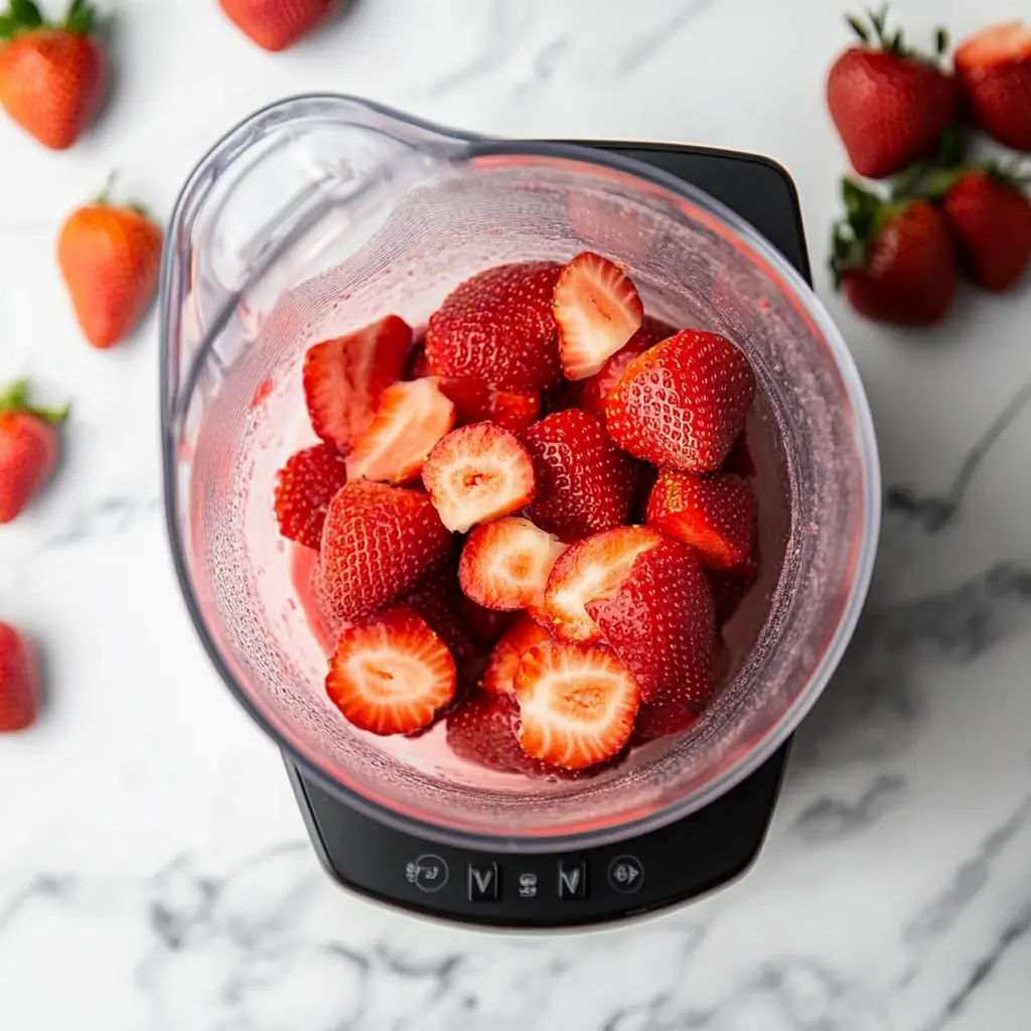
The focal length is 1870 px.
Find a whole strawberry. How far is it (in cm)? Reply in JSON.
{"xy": [110, 267], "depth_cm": 54.3}
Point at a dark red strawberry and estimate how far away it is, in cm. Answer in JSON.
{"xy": [683, 402], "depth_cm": 44.0}
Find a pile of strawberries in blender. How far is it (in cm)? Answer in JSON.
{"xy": [526, 516], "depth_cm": 47.2}
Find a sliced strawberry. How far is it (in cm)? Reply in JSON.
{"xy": [661, 623], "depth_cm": 44.0}
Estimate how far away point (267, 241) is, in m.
0.450
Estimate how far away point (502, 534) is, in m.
0.466
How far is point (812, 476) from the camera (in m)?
0.455
